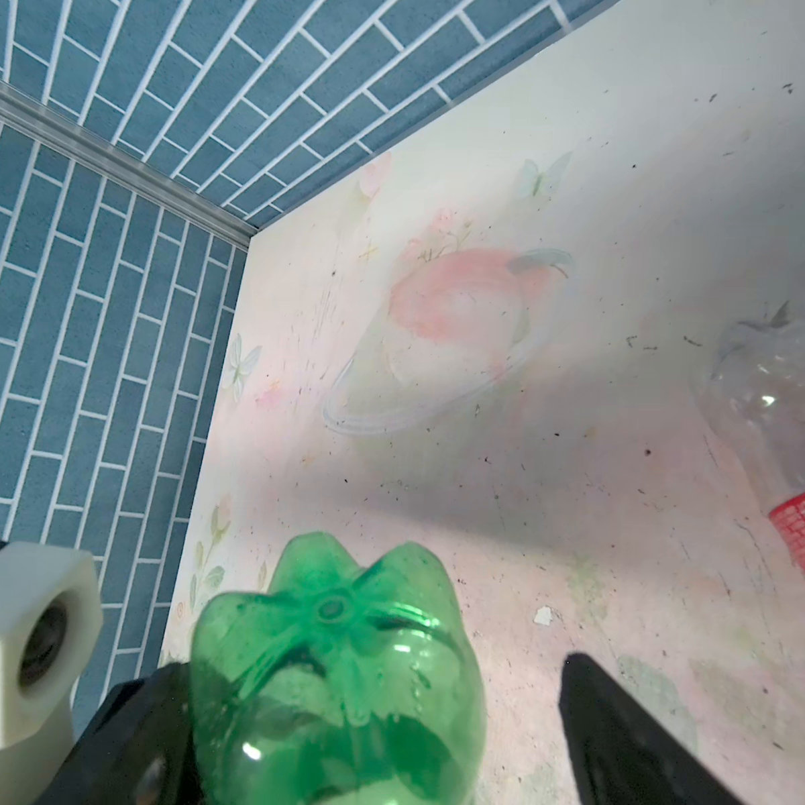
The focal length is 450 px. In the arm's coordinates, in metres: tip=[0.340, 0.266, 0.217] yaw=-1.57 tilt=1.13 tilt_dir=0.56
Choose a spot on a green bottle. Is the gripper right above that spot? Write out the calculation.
Green bottle: pixel (335, 672)
Going straight down, the gripper lands at: (365, 681)
Gap right in the picture ≈ 0.007 m (measured in the arm's xy plane; from this camera angle, the point appears left of the landing spot)
Gap up in the picture ≈ 0.003 m
Picture right, in the arm's axes = (cos(yaw), sin(yaw)) = (cos(-1.57), sin(-1.57)) = (0.001, -1.000)
Picture up, in the arm's axes = (-sin(yaw), cos(yaw)) = (1.000, 0.001)
Move = gap right × picture right + gap up × picture up = 0.007 × (0.001, -1.000) + 0.003 × (1.000, 0.001) = (0.003, -0.007) m
Target = tip + move = (0.340, 0.266) + (0.003, -0.007) = (0.343, 0.259) m
Distance to move = √(0.003² + (-0.007)²) = 0.008 m
Lined up (within 0.02 m)? 0.008 < 0.02, so yes
